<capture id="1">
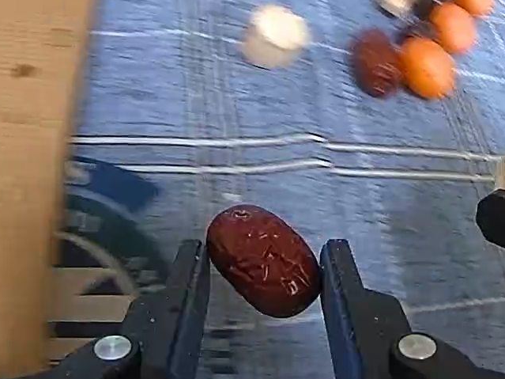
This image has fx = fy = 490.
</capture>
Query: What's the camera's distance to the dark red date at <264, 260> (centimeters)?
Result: 11.3 centimeters
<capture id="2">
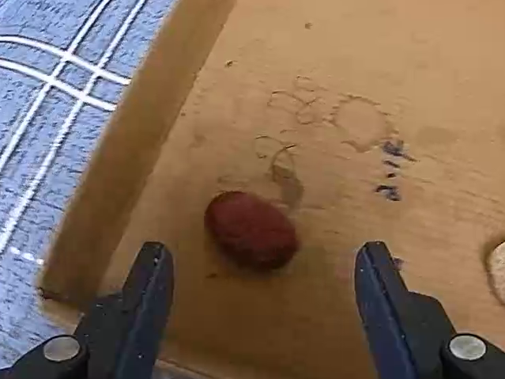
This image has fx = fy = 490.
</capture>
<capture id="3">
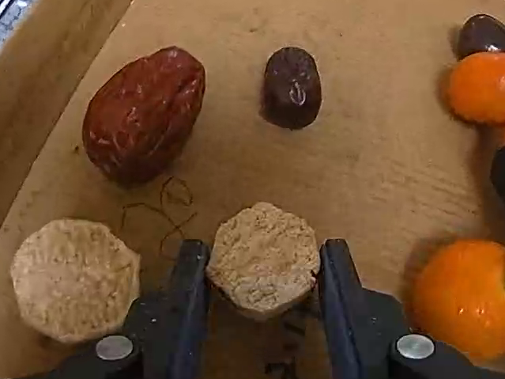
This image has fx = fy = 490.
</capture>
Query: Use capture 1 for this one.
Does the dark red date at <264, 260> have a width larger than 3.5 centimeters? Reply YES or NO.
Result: NO
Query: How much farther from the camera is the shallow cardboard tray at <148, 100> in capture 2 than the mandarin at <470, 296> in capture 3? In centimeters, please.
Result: 5.6 centimeters
